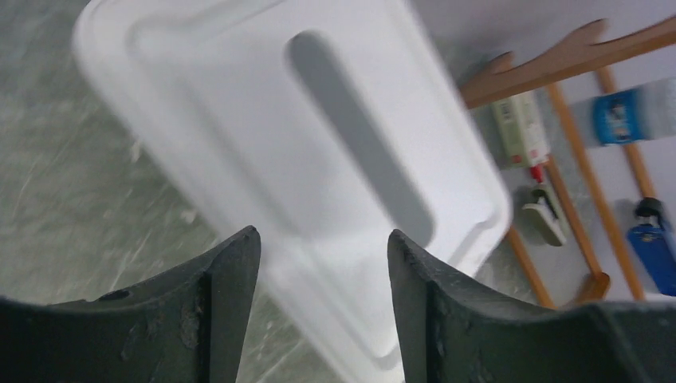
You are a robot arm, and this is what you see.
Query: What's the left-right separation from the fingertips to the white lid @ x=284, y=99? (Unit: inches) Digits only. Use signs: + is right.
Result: -1.0
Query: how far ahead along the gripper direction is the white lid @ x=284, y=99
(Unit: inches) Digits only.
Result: 3.5
